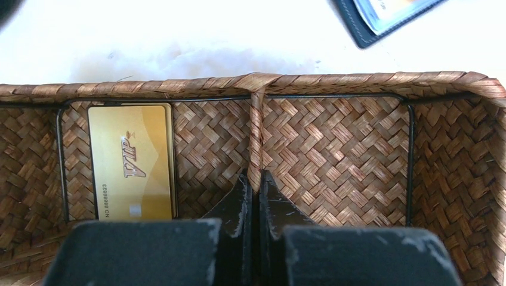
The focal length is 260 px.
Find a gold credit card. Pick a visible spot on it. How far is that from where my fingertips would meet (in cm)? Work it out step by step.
Where the fingertips would meet: pixel (257, 176), depth ≈ 14.9 cm
Gold credit card: pixel (132, 157), depth ≈ 16.8 cm
Forward = object depth - fingertip depth = 16.8 - 14.9 = 1.9 cm
Right of the fingertips ≈ -8.1 cm
Down from the fingertips ≈ -1.0 cm
Straight-line distance = sqrt(forward^2 + right^2 + down^2) = sqrt(1.9^2 + (-8.1)^2 + (-1.0)^2) = 8.4 cm
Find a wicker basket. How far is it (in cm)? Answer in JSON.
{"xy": [378, 145], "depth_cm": 17.8}
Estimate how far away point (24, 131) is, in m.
0.166
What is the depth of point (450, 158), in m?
0.142
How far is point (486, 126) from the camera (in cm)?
11.8
